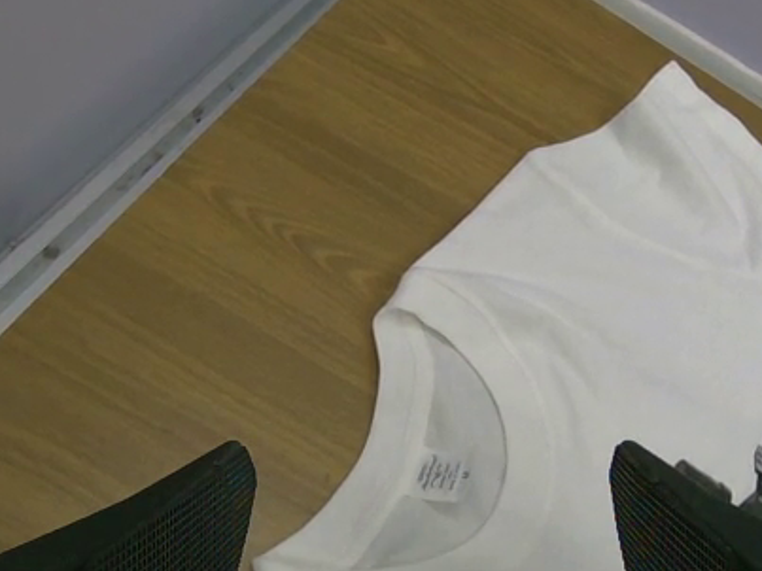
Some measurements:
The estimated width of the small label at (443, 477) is 2.5 cm.
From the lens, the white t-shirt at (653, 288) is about 45.7 cm away.
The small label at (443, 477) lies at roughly 36.9 cm from the camera.
